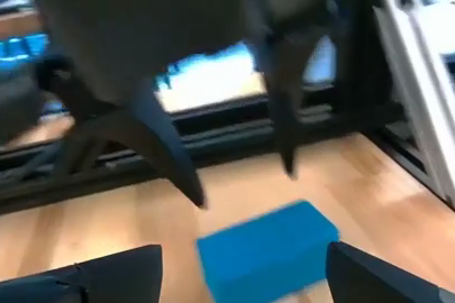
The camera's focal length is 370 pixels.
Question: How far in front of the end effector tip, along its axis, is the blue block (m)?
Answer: roughly 0.038 metres

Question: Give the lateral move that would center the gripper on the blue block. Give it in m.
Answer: 0.013 metres to the right

